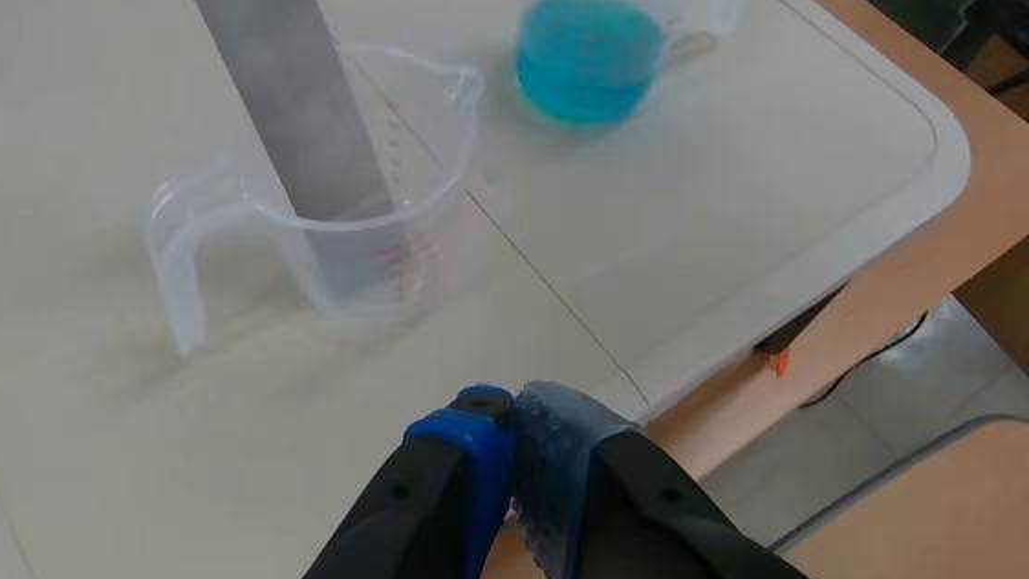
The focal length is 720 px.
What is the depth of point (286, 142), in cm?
29.2
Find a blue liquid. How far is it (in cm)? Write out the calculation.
Position in the image: (586, 48)
Edges: (519, 42), (654, 76)
Size in the image = sqrt((654 - 519)**2 + (76 - 42)**2) = 139 px
Physical size ~ 7.2 cm
Distance from the camera = focal length * physical size / size in the image = 720 * 7.2 / 139 = 37.3 cm
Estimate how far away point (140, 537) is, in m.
0.284
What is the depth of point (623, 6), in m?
0.332
